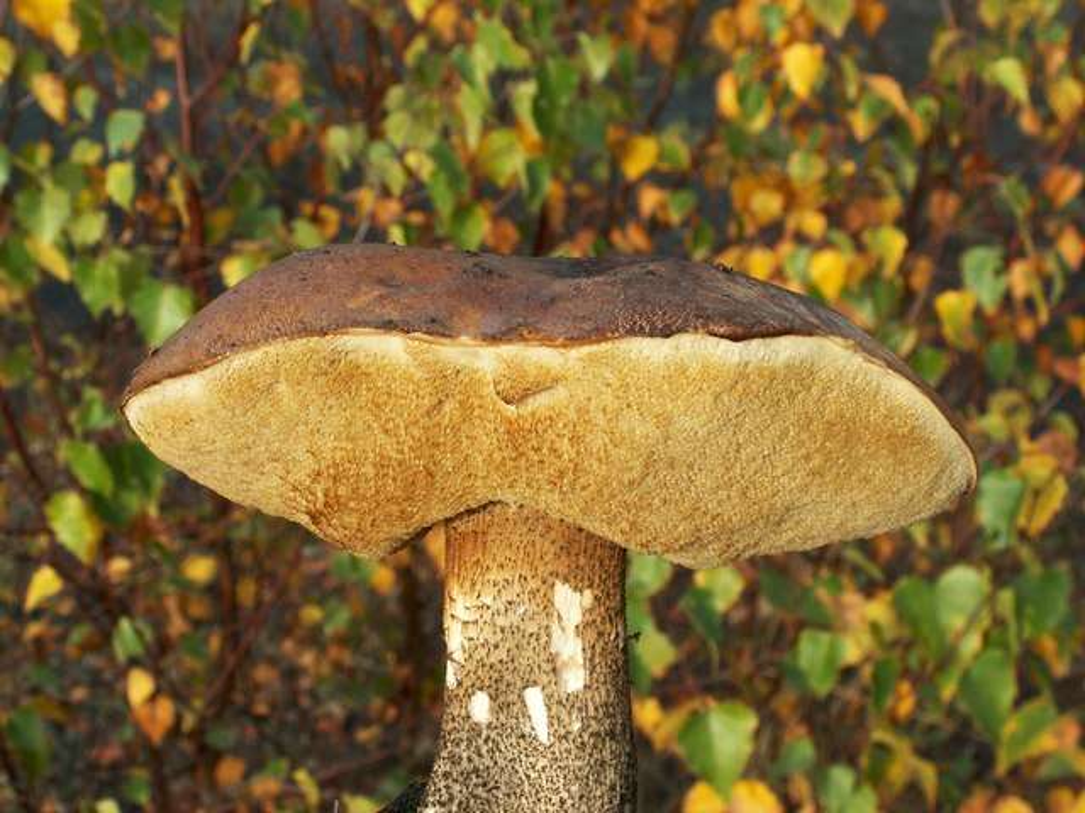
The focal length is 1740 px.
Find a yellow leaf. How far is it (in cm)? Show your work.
Location: (897, 102)
Edges: (872, 73), (924, 139)
Size in pixels = √((924 − 872)² + (139 − 73)²) = 84 px
Real size ≈ 3.5 cm
Distance = focal length × real size ÷ size in pixels = 1740 × 3.5 ÷ 84 = 72.5 cm
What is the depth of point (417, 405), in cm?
38.1
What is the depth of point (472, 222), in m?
0.681
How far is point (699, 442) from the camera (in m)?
0.386
